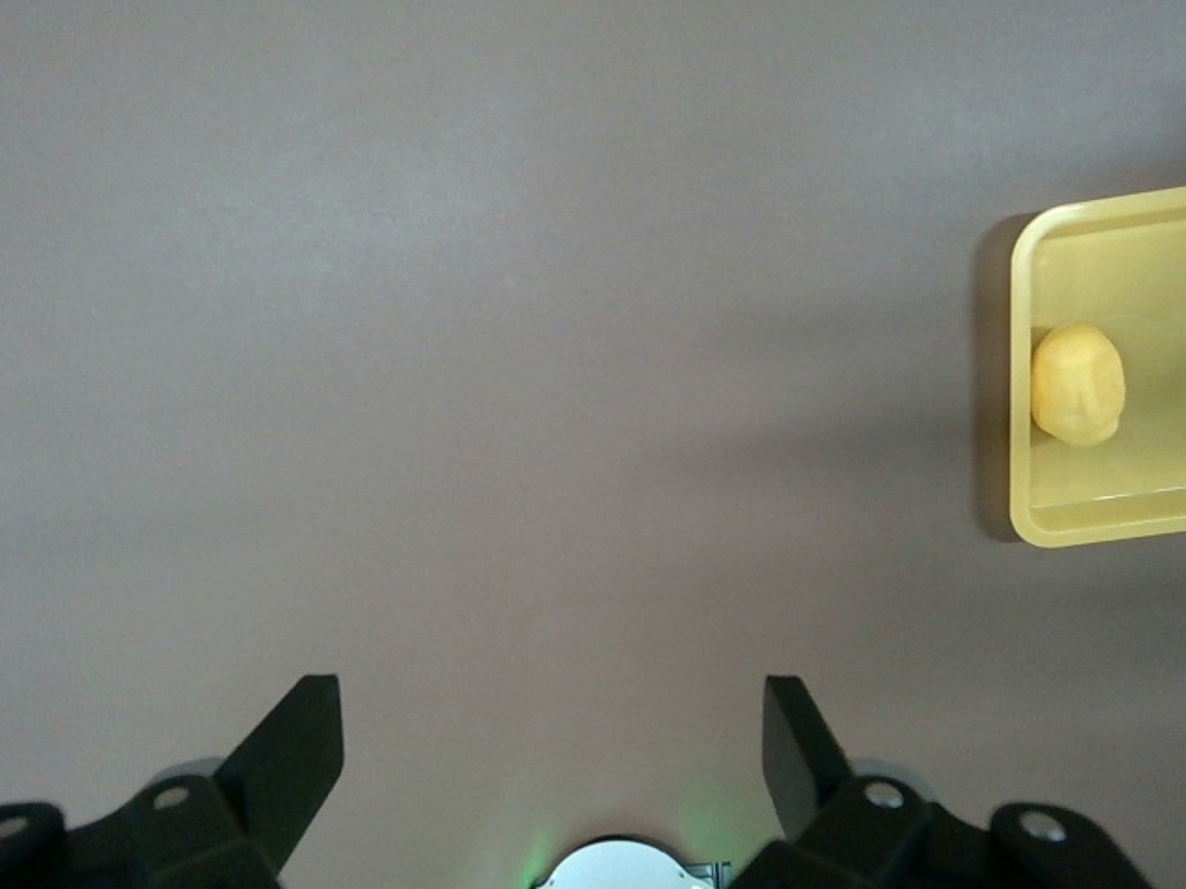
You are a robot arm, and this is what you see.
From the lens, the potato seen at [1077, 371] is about 50.8 centimetres away.
